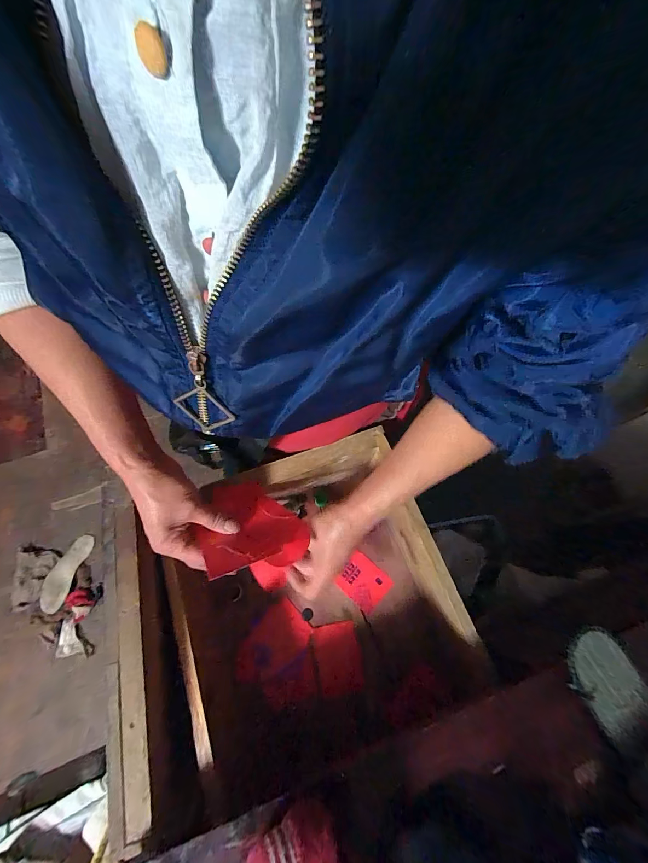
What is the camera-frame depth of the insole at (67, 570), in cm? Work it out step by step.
Edges: (87, 534), (44, 614)
True size across the line of sight ≈ 27.3 cm
Size in pixels = √((87 − 44)² + (614 − 534)²) = 91 px
Focal length ≈ 350 px
Depth = focal length × true size / size in pixels = 350 × 27.3 / 91 = 105.0 cm
